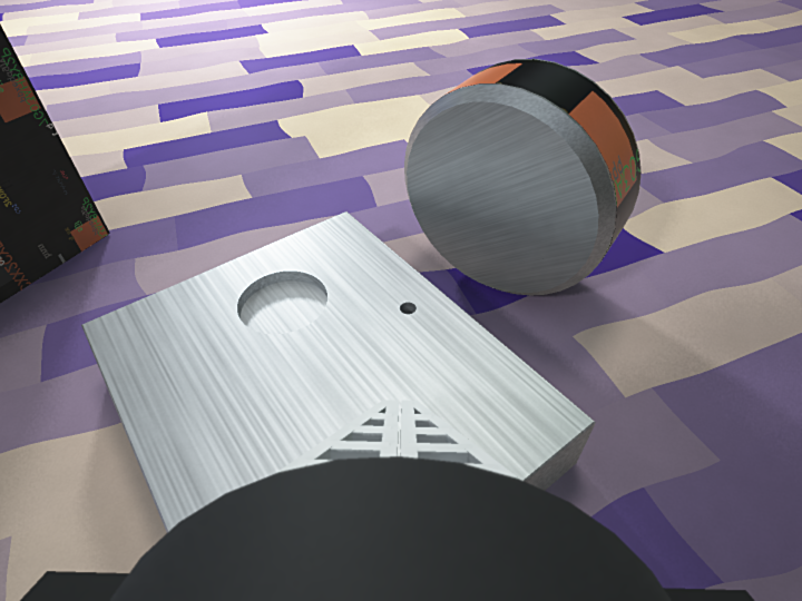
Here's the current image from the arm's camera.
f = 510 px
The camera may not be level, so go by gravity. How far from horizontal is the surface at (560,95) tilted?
18°
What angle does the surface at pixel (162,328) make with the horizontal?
0°
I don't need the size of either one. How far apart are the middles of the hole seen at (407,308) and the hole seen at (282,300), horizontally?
4 cm
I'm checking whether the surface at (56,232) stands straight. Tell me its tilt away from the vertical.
0°
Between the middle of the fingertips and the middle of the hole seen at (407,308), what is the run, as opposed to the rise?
5 cm
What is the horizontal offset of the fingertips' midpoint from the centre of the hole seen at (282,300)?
7 cm
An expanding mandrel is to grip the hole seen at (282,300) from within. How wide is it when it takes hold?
3 cm
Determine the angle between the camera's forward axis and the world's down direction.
45°
